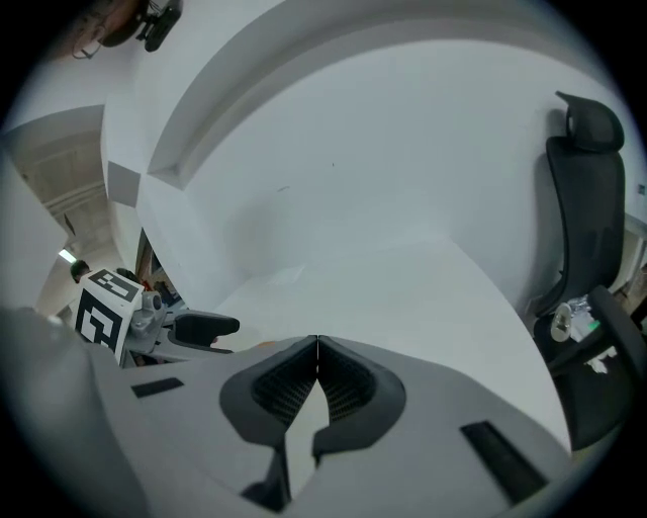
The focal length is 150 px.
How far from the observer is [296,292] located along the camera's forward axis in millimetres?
423

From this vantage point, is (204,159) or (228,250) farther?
(228,250)

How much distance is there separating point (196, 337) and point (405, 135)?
1.895 ft

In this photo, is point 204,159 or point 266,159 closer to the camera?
point 266,159

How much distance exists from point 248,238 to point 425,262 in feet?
2.025

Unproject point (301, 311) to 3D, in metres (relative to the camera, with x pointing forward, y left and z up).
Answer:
(0.345, 0.051, -0.122)

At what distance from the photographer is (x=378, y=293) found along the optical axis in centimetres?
29.8

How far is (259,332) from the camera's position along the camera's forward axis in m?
0.327

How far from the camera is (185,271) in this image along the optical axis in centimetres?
58.6

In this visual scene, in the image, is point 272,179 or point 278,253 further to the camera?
point 278,253

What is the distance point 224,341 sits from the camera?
0.331 metres

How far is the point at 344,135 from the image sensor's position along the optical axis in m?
0.328

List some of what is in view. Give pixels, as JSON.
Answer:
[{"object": "black office chair", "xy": [580, 201]}]

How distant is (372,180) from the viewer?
0.367m

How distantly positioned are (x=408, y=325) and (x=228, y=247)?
0.746m

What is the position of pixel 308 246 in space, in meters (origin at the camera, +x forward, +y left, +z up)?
(0.522, 0.051, 0.044)

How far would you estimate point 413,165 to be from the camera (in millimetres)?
317

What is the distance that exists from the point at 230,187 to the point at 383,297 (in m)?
0.619
